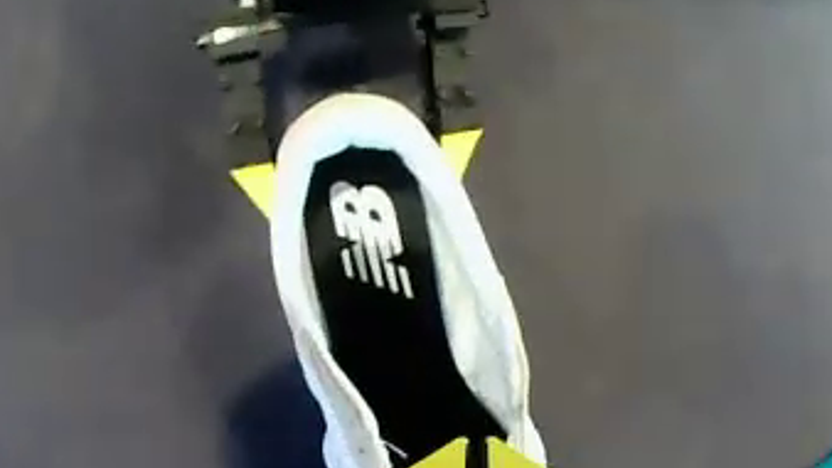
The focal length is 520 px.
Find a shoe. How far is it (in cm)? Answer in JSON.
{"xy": [400, 309], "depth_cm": 24.1}
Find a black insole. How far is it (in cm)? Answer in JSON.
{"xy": [372, 254], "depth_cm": 23.8}
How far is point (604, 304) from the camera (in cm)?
30.6
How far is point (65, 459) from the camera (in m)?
0.23
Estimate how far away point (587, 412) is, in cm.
30.2
